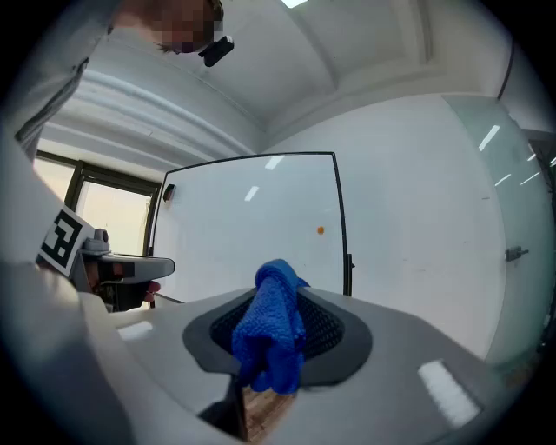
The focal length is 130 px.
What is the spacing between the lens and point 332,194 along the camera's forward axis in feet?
2.226

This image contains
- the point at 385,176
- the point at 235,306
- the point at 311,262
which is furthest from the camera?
the point at 385,176

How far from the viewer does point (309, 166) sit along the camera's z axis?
72.2 centimetres

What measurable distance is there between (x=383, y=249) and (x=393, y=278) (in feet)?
0.729

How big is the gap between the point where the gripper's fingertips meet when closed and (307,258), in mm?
549

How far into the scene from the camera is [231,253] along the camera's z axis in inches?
25.87

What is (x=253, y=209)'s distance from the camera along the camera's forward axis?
27.18 inches

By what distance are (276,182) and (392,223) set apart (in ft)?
2.855

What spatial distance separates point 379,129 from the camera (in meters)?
0.897

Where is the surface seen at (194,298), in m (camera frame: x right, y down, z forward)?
(-0.482, 0.446, 0.612)

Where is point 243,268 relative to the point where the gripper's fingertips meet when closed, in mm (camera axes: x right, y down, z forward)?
(-170, 192, 526)

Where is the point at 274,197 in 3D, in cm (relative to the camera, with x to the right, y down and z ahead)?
(-2.4, -12.2, 69.5)

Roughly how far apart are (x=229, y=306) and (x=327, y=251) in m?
0.621

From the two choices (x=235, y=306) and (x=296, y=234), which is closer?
(x=235, y=306)

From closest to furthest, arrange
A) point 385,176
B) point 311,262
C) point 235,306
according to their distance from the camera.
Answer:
1. point 235,306
2. point 311,262
3. point 385,176

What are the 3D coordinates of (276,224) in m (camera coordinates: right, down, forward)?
(-0.010, 0.021, 0.664)

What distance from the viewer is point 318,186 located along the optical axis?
692 millimetres

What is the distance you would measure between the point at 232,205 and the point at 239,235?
0.572 ft

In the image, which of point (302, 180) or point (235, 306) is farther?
point (302, 180)

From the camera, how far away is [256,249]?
645mm

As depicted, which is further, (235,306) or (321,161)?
(321,161)

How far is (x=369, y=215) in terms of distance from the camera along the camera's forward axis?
886mm

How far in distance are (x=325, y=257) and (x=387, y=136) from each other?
47.24 inches

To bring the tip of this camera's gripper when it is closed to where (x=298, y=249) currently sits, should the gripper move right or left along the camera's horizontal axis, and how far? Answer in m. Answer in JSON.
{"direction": "right", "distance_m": 0.104}

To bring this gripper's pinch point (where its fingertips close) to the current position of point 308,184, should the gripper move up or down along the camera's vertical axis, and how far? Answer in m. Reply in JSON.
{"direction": "up", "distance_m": 0.250}

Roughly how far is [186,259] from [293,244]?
0.628 m

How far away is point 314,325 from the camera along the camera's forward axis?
71 mm
